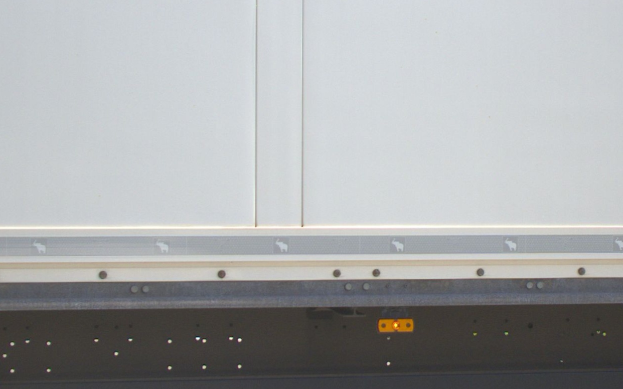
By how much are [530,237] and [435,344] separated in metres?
0.52

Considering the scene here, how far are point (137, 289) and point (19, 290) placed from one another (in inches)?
13.1

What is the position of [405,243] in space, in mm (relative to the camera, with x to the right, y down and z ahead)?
(276, 142, 5026)

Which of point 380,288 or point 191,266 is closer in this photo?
point 191,266

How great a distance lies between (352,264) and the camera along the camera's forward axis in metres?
4.71

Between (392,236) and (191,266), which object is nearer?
(191,266)

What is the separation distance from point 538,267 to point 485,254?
16 cm

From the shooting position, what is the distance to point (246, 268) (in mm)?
4645

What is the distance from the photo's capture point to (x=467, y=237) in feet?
16.6

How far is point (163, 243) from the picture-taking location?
16.2 ft

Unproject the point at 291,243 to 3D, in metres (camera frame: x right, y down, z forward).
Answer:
(-0.06, 0.14, 5.00)

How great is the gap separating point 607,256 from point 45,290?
1.59m

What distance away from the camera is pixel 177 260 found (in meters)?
4.61

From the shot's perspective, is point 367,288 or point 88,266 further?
point 367,288

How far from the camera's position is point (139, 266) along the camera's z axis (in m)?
4.59

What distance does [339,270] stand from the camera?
15.4 ft

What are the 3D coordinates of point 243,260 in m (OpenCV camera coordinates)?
(-0.18, 0.18, 4.63)

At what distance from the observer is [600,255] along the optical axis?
479 centimetres

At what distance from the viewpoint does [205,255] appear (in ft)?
15.2

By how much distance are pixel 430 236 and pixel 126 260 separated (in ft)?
3.14

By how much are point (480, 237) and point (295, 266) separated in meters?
0.69
